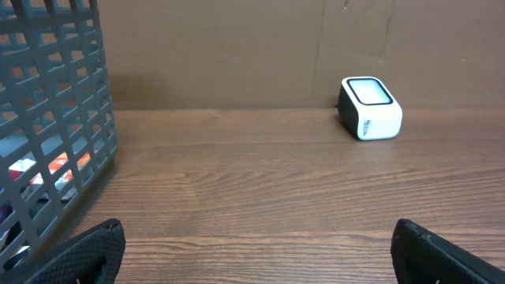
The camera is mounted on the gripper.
**Question:** Is the grey basket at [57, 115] sitting left or right of the fingertips? Answer in a sentence.
**Answer:** For alignment with the grey basket, the direction of travel is left.

**Question:** camera to the grey basket distance pls
Answer in a sentence.
**Answer:** From where the picture was taken, the grey basket is about 237 mm away.

